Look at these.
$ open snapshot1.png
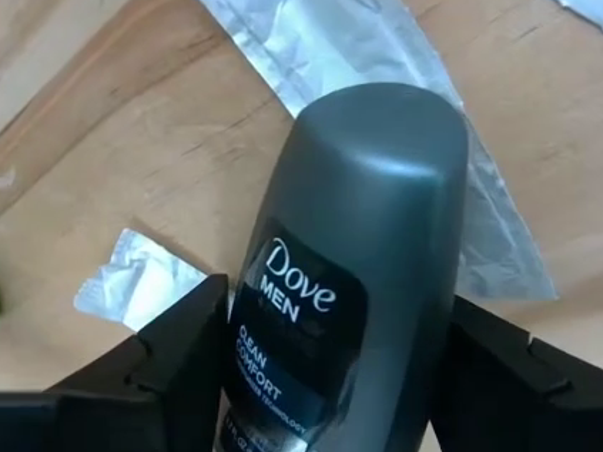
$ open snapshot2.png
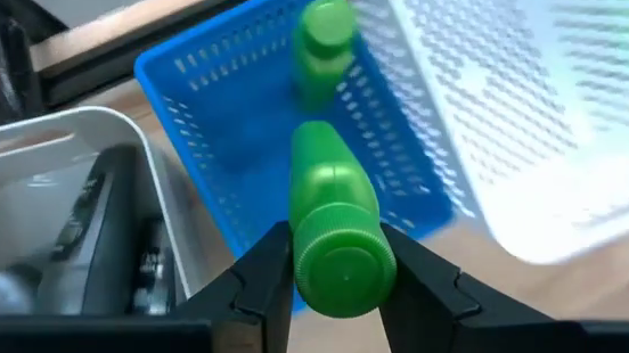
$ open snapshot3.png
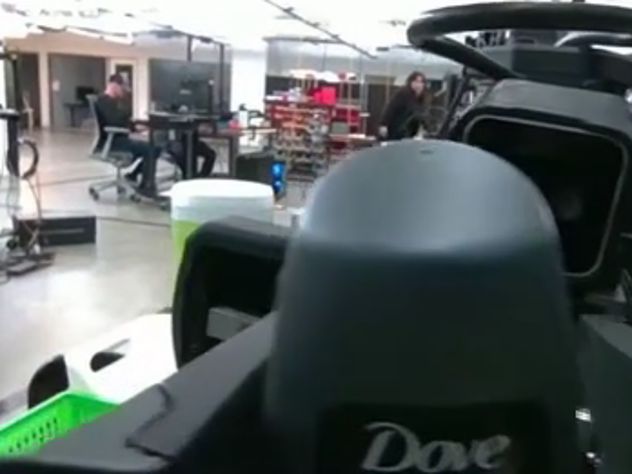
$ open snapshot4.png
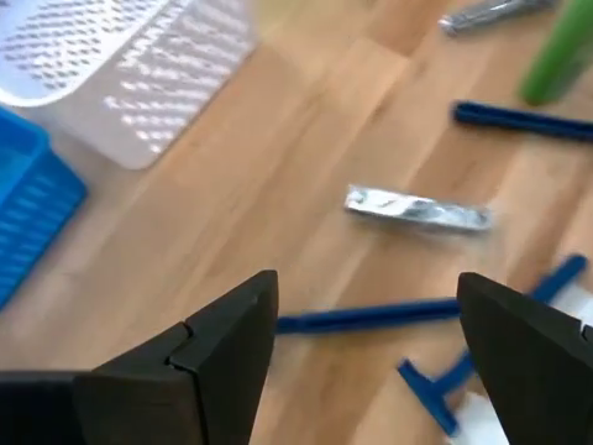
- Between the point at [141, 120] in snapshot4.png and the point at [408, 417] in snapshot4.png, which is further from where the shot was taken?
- the point at [141, 120] in snapshot4.png
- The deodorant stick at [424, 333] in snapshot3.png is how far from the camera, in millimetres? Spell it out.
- seventy millimetres
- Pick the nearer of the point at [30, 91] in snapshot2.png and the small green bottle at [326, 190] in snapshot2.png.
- the small green bottle at [326, 190] in snapshot2.png
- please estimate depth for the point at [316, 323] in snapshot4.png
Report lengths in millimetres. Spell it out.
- two hundred six millimetres
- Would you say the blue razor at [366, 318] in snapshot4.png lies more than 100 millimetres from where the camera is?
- yes
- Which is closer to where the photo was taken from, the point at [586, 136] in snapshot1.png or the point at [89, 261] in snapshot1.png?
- the point at [586, 136] in snapshot1.png
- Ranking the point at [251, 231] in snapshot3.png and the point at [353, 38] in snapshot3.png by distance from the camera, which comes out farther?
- the point at [353, 38] in snapshot3.png
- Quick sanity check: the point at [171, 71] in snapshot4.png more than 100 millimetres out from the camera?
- yes
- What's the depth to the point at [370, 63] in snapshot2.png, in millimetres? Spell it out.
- one hundred ninety-one millimetres
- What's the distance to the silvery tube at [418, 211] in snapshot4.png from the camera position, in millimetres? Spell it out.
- two hundred thirteen millimetres
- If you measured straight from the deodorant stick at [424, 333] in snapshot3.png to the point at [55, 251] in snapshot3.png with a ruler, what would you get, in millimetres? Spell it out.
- four thousand four hundred ninety-six millimetres
